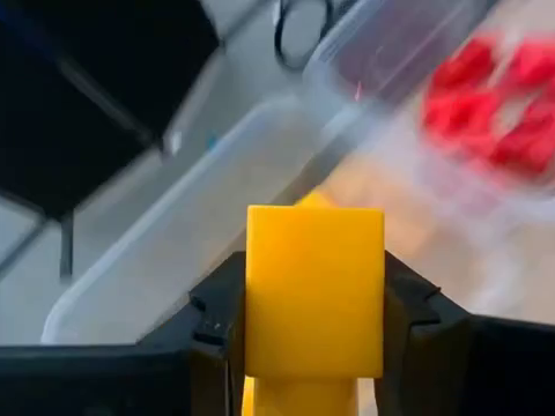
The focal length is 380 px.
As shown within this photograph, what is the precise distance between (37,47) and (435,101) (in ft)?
3.52

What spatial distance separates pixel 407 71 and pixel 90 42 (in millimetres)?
1047

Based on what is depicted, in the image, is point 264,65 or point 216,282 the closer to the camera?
point 216,282

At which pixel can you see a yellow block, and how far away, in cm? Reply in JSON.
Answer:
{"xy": [315, 294], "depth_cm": 8.6}

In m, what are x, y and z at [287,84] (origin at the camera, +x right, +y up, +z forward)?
(0.034, 0.475, 1.453)

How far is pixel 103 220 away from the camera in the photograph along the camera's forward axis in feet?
4.84

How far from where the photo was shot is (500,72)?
0.39 meters

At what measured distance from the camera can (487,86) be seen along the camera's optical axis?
0.38 metres

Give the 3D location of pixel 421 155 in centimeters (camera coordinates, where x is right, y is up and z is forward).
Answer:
(14.0, 5.2, 37.7)

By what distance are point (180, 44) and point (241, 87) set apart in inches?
11.27

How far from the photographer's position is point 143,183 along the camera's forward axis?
148.8cm

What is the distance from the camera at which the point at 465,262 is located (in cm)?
33.3

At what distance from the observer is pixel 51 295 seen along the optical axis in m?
1.45

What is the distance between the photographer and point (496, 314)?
0.31 m

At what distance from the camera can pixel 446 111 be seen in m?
0.37

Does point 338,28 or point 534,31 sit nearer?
point 338,28

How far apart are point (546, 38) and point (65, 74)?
116.1 cm

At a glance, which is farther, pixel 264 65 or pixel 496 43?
pixel 264 65
